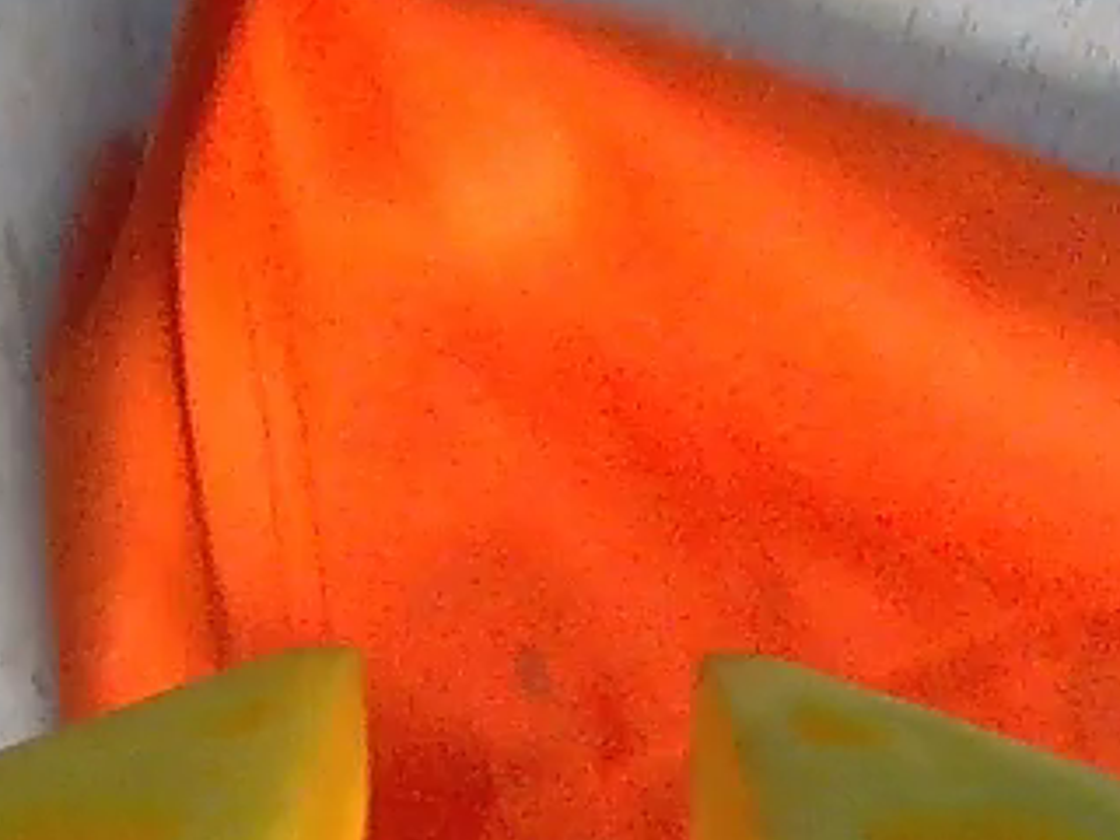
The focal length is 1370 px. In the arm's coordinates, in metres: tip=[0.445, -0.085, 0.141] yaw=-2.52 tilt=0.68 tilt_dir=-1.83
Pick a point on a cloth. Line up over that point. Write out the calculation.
Cloth: at (789, 404)
Going straight down, the gripper lands at: (86, 417)
Error right in the image ≈ 0.122 m
Error up in the image ≈ -0.008 m
Image right, in the arm's axes = (cos(yaw), sin(yaw)) = (cos(-2.52), sin(-2.52)) = (-0.813, -0.582)
Image up, in the arm's axes = (-sin(yaw), cos(yaw)) = (0.582, -0.813)
Move = error right * image right + error up * image up = 0.122 * (-0.813, -0.582) + (-0.008) * (0.582, -0.813) = (-0.104, -0.065) m
Target = tip + move = (0.445, -0.085) + (-0.104, -0.065) = (0.341, -0.150) m
Distance to move = sqrt((-0.104)^2 + (-0.065)^2) = 0.123 m
Already lined up (within 0.02 m)? 0.123 >= 0.02, so no
